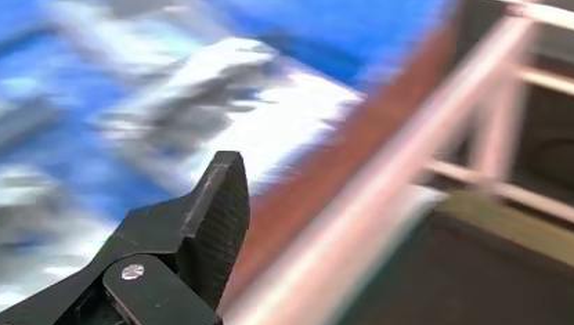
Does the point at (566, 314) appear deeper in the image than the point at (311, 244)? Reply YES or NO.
YES.
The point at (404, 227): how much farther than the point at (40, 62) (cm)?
19.9 cm farther.
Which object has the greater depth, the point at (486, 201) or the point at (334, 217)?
Farther: the point at (486, 201)
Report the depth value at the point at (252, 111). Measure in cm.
Close to 38.4 cm.
